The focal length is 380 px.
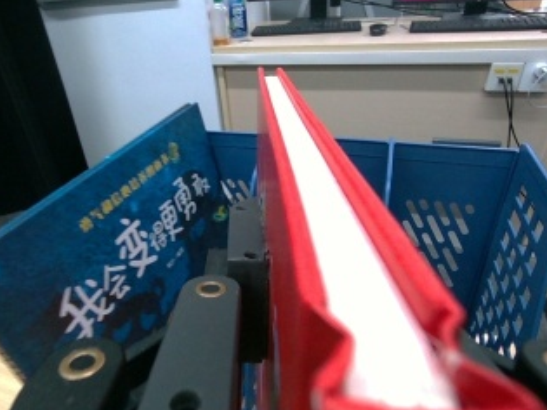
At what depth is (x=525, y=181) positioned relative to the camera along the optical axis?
246mm

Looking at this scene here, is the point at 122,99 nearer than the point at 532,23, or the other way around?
the point at 532,23

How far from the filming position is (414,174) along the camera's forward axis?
0.956ft

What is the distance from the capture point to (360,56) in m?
1.28

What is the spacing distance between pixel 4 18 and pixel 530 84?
5.705 feet

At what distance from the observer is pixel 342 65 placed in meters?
1.32

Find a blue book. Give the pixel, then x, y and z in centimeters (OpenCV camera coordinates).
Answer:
(91, 264), at (-10.2, 3.4, 20.5)

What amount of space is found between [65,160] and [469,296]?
1.63 meters

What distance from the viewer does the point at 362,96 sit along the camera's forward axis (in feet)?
4.45

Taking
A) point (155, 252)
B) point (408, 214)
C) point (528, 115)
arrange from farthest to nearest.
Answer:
1. point (528, 115)
2. point (408, 214)
3. point (155, 252)

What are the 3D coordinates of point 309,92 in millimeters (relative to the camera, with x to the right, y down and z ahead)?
(132, -413, 1400)

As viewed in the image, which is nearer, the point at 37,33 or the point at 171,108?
the point at 37,33

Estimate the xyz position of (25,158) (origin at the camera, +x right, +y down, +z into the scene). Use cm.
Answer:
(-100.8, -18.7, 145.9)

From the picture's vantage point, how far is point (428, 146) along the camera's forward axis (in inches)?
10.93

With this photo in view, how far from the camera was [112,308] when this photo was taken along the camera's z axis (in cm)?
21.9

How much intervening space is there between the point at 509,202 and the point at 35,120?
162.8cm

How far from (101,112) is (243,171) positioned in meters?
1.58

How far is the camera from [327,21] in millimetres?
1619
